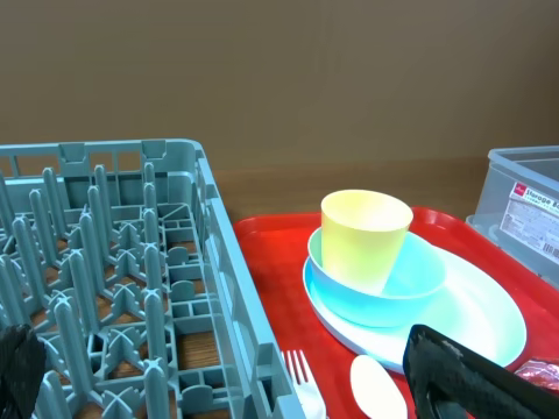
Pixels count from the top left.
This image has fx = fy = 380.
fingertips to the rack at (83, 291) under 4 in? no
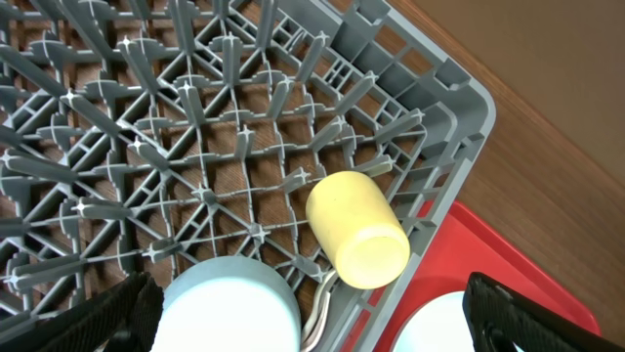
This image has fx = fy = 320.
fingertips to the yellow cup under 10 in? yes
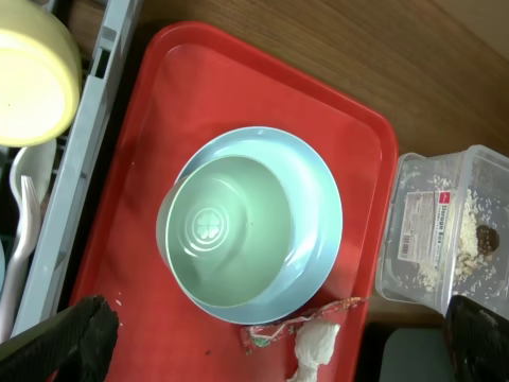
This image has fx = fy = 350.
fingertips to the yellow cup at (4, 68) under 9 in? yes
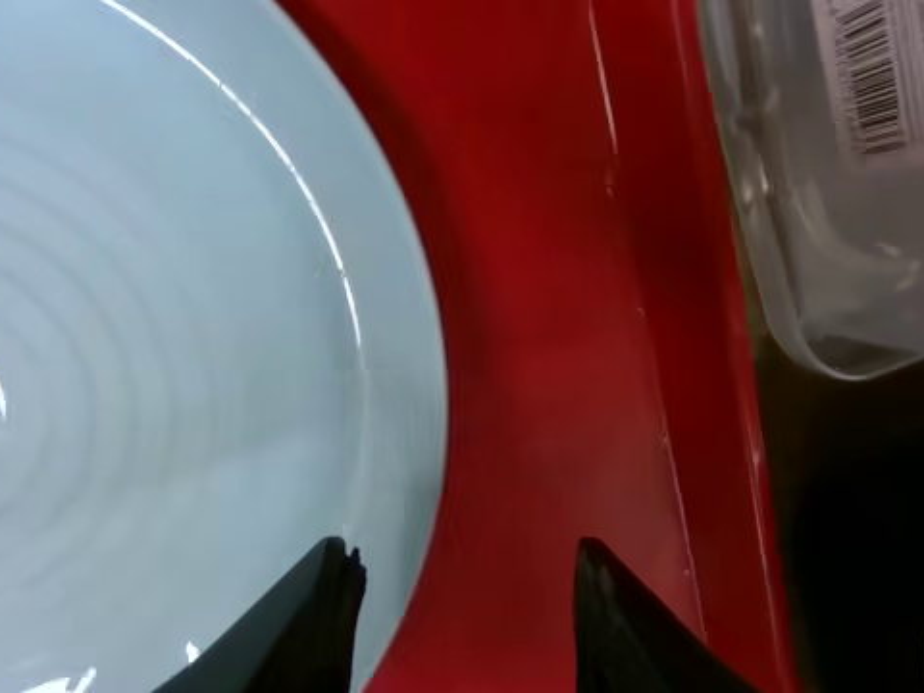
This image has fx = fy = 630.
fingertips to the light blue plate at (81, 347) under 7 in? yes
